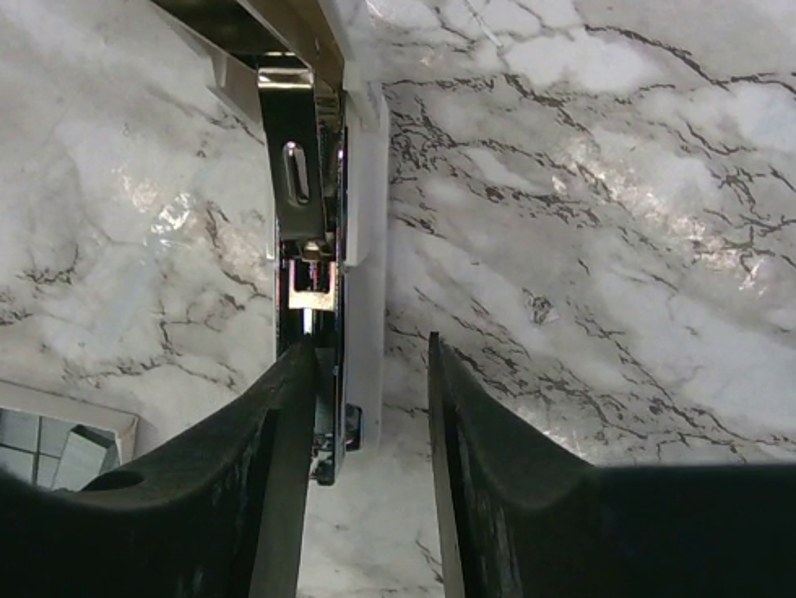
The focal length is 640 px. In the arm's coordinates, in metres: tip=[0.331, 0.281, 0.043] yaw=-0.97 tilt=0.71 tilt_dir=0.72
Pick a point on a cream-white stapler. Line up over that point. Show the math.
Cream-white stapler: pixel (361, 231)
Where the gripper would land: (382, 335)
Gap right in the picture ≈ -0.003 m
Gap up in the picture ≈ 0.030 m
Picture right, in the arm's axes = (cos(yaw), sin(yaw)) = (cos(-0.97), sin(-0.97)) = (0.565, -0.825)
Picture up, in the arm's axes = (-sin(yaw), cos(yaw)) = (0.825, 0.565)
Move = gap right * picture right + gap up * picture up = -0.003 * (0.565, -0.825) + 0.030 * (0.825, 0.565) = (0.023, 0.019) m
New position = tip + move = (0.331, 0.281) + (0.023, 0.019) = (0.354, 0.300) m
Distance to move = sqrt(0.023^2 + 0.019^2) = 0.030 m
Lined up to begin with (within 0.02 m)? 0.030 >= 0.02, so no
